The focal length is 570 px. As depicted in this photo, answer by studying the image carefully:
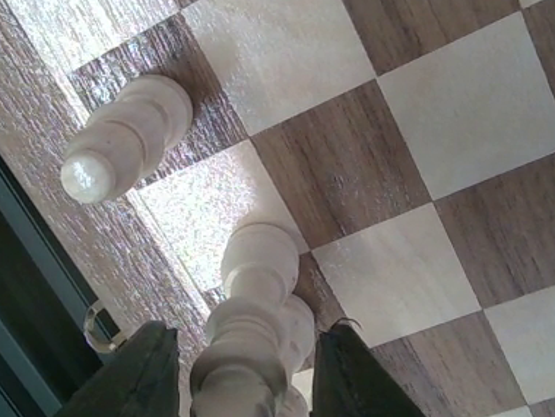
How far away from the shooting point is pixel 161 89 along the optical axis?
0.113 meters

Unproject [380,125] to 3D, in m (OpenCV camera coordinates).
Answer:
(0.022, -0.018, 0.121)

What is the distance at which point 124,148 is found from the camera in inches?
3.58

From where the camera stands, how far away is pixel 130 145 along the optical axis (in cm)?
9.2

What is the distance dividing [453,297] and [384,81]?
0.179ft

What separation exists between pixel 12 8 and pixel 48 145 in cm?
3.2

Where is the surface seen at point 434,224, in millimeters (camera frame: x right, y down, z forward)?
(35, 3, 130)

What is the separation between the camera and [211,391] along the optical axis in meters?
0.091

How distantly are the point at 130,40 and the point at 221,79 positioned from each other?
0.021 meters

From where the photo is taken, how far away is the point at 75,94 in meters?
0.123

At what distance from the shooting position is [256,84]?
4.70 inches

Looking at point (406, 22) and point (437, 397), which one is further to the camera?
point (437, 397)

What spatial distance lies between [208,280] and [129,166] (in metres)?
0.057

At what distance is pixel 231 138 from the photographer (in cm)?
12.5

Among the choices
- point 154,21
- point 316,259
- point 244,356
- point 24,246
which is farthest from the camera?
point 24,246

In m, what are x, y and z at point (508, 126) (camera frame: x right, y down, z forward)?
(0.048, -0.017, 0.119)

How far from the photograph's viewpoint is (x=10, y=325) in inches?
7.45

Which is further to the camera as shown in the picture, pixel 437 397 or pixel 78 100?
pixel 437 397

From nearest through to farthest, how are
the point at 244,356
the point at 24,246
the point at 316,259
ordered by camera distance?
1. the point at 244,356
2. the point at 316,259
3. the point at 24,246

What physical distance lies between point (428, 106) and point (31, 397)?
16.6cm

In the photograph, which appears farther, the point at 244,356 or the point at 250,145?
the point at 250,145

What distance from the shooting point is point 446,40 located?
0.369ft

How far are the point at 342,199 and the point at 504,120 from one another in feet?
0.123
